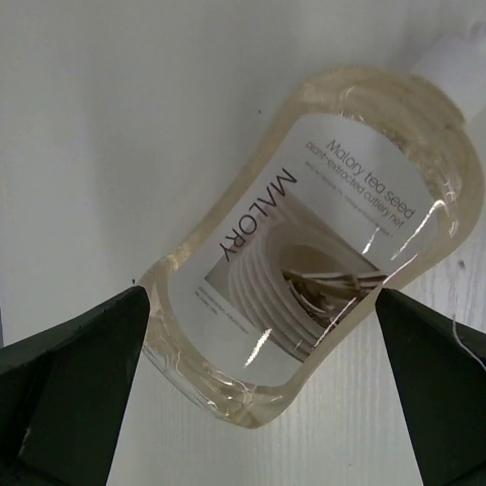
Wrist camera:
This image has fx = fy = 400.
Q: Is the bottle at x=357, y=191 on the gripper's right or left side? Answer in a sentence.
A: To center on the bottle, the arm must translate right.
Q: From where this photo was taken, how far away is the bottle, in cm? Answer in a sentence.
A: The camera sees the bottle at a depth of 14.6 cm.
